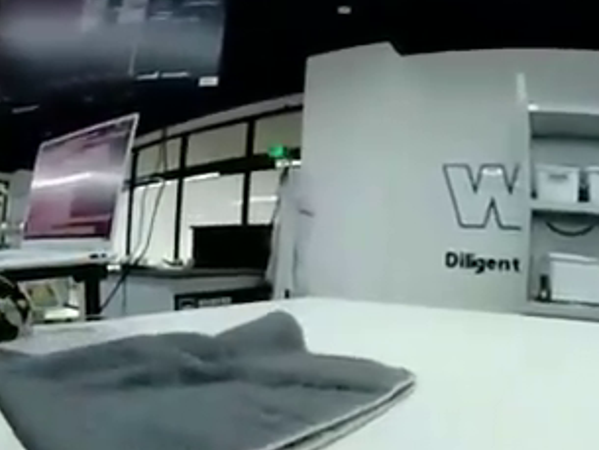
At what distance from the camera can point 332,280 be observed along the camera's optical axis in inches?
121.66

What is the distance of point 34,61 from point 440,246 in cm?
268.8

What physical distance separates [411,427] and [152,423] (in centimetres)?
20.3

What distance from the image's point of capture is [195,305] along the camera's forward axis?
2614 mm

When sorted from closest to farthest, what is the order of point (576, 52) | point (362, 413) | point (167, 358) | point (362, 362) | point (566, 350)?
point (362, 413)
point (167, 358)
point (362, 362)
point (566, 350)
point (576, 52)

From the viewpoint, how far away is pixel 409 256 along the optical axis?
9.637ft

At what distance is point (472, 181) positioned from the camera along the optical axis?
277.3cm

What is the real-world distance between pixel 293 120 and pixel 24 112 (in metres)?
3.84

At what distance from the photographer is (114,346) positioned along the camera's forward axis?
16.17 inches

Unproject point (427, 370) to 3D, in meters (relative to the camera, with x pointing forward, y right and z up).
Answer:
(0.482, 0.161, -0.179)

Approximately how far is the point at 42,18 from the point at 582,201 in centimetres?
259.5

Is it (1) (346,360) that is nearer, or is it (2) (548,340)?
(1) (346,360)

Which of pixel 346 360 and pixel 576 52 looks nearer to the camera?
pixel 346 360

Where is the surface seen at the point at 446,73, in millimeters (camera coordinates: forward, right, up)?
(2953, 1109, 1212)

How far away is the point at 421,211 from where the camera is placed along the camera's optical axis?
2.93 meters

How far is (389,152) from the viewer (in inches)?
119.00

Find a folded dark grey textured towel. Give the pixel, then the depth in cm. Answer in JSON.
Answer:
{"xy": [187, 399], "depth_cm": 31.7}

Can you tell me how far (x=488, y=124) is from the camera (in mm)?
2759
